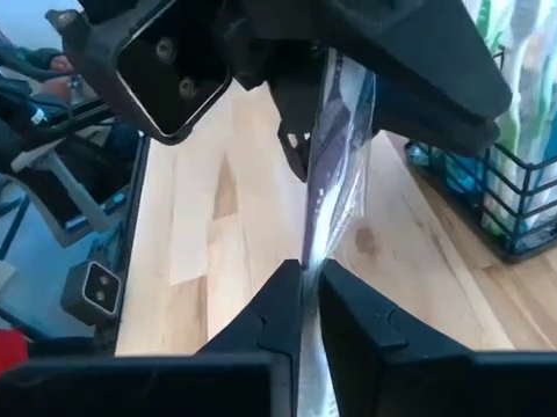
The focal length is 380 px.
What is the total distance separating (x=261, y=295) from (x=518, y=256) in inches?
10.38

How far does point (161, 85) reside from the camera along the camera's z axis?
139 millimetres

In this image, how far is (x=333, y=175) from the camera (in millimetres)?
102

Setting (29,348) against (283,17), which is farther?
(29,348)

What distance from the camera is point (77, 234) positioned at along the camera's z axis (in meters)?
1.26

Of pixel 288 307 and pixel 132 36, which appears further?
pixel 132 36

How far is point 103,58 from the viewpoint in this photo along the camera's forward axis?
12.4 cm

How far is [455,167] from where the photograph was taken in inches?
12.09

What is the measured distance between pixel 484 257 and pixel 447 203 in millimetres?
62

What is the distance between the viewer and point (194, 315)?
1.125ft

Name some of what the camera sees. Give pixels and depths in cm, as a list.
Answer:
- table (178,243): 41.1 cm

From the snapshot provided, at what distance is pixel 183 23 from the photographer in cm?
13.7

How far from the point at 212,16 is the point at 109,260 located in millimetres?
330

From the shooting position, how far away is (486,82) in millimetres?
102

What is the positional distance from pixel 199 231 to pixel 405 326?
0.36 m

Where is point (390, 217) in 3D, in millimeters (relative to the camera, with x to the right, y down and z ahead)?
(103, 8, 345)

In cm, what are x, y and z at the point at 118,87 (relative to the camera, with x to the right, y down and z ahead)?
(-5.6, -4.2, 13.0)

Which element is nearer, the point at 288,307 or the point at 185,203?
the point at 288,307
